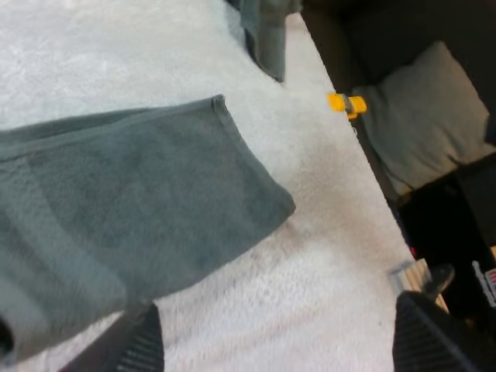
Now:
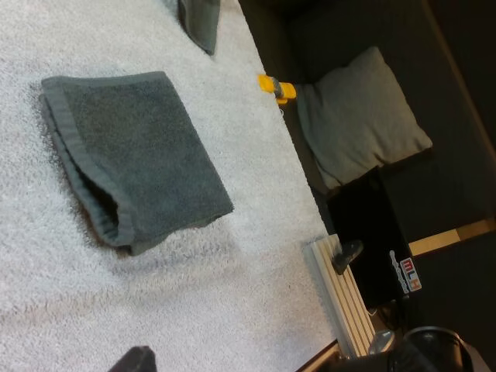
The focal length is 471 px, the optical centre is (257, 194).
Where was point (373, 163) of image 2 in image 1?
[447, 165]
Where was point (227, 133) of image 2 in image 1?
[303, 163]
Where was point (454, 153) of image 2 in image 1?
out of view
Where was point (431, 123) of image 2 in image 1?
out of view
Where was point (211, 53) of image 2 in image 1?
[282, 80]
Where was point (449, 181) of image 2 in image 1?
out of view
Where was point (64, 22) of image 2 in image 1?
[141, 73]
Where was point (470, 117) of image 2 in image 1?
out of view
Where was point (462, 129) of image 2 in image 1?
out of view
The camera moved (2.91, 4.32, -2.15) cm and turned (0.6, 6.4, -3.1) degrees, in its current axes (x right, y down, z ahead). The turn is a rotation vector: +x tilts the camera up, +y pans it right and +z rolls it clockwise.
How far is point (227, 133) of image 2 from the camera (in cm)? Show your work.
Same point in image 1: (303, 163)
Lens distortion: small
With the camera's turn undone = (303, 163) rotated by (-0.6, -6.4, 3.1) degrees = (252, 169)
Shift in y = 169 − 133 = 36 px
Pixels from centre = 169 − 194 = -25 px
Depth = (focal length × move down − pixels from centre × move ahead) ÷ shift = (471 × 4.32 − (-25) × (-2.15)) ÷ 36 = (2034.72 − 53.75) ÷ 36 = 1980.97 ÷ 36 = 55.0 cm
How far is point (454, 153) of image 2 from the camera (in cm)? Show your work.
Same point in image 1: out of view, so can't triangulate
Depth by eye ≈ 108.4 cm
